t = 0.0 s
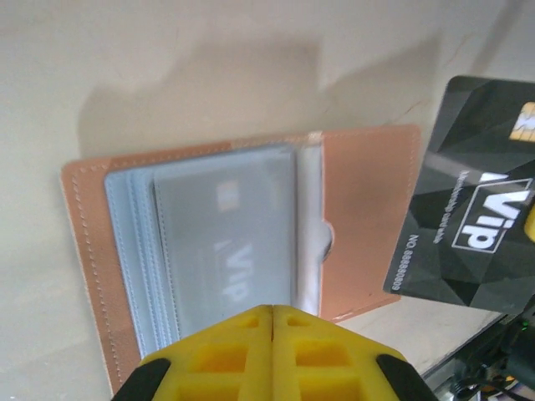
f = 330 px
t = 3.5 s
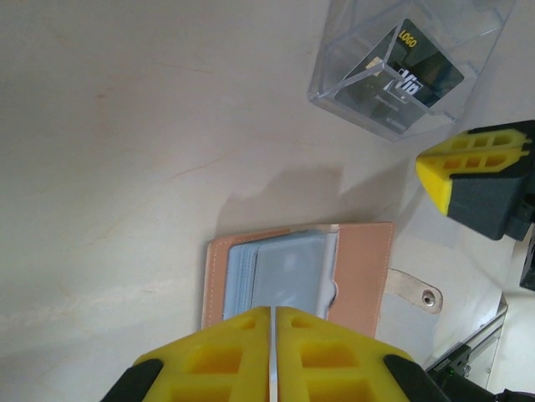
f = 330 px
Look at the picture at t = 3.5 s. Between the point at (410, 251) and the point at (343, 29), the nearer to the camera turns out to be the point at (343, 29).
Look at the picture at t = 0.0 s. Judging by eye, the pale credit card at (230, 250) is 130 millimetres from the camera.
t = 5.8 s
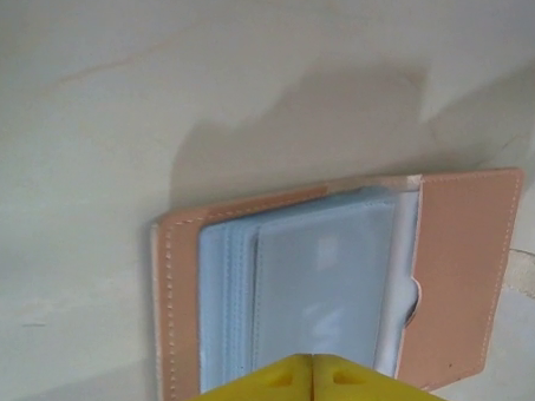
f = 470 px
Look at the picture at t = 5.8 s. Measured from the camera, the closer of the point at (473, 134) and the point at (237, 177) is the point at (237, 177).
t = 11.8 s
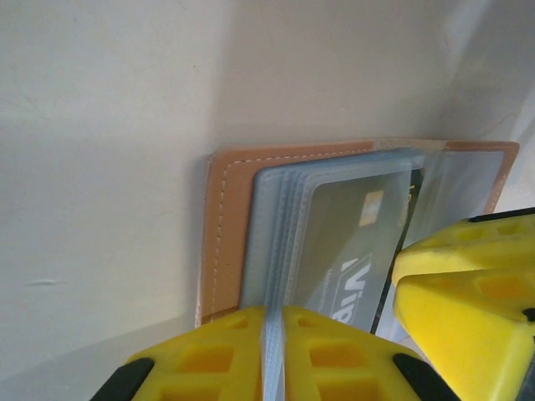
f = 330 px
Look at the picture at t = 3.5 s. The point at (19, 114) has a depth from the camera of 113 millimetres.
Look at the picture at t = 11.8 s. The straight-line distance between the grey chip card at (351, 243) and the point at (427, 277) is 26 millimetres.
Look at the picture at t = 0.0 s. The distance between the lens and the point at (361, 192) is 168 millimetres.
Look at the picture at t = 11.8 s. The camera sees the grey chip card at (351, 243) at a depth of 104 millimetres.
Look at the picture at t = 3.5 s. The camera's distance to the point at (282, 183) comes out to 198 millimetres.
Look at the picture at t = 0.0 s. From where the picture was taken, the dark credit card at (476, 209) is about 117 millimetres away.
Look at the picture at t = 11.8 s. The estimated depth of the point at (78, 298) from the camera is 71 millimetres.
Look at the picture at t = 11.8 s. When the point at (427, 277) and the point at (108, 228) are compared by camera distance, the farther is the point at (427, 277).
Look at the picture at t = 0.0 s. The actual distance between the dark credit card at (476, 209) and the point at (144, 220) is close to 116 millimetres.
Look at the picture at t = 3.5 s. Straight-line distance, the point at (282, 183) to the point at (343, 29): 103 millimetres.
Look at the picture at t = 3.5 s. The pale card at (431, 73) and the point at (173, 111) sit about 165 millimetres from each other.
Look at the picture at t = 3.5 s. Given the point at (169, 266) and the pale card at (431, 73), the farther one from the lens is the pale card at (431, 73).
